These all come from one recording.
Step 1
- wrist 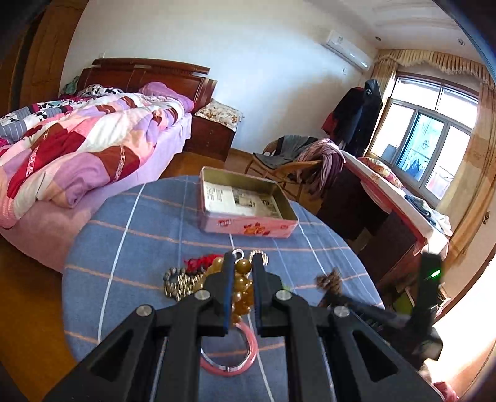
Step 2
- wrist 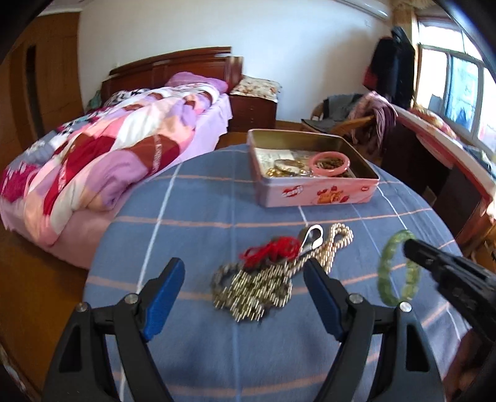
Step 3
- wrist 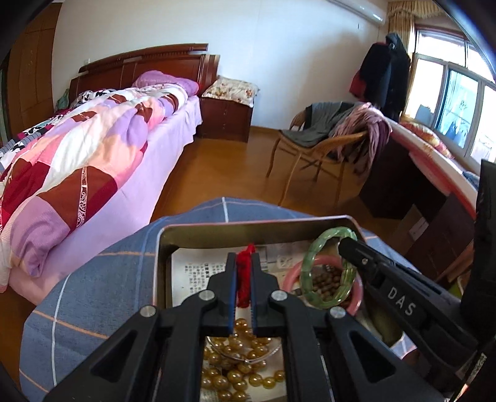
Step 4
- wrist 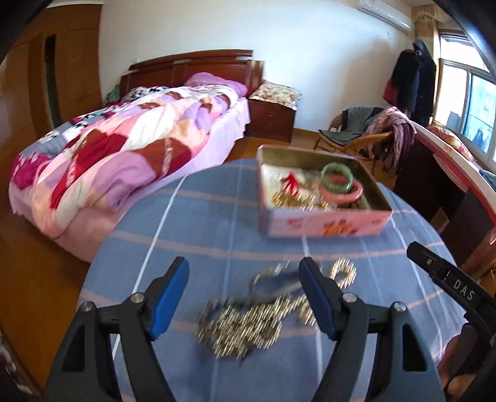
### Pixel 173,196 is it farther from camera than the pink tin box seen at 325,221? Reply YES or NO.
YES.

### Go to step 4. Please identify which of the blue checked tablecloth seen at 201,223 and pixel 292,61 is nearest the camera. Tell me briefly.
The blue checked tablecloth seen at 201,223, it seems.

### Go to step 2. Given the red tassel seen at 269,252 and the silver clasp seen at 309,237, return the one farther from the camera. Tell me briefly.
The farther one is the silver clasp.

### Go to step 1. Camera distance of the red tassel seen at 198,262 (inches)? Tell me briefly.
Close to 9.5 inches.

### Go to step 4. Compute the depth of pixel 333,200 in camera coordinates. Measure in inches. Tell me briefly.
Approximately 10.4 inches.

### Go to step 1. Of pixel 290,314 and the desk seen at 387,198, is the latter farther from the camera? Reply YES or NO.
YES.

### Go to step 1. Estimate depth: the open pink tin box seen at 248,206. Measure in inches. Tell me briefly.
17.0 inches, roughly.

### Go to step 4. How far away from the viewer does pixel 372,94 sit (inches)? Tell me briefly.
I'd estimate 64.9 inches.

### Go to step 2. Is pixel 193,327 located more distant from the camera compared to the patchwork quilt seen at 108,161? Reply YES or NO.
NO.

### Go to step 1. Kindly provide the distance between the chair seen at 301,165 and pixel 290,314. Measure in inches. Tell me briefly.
Around 48.4 inches, point to point.

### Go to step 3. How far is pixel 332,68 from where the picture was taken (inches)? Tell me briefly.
61.1 inches, roughly.

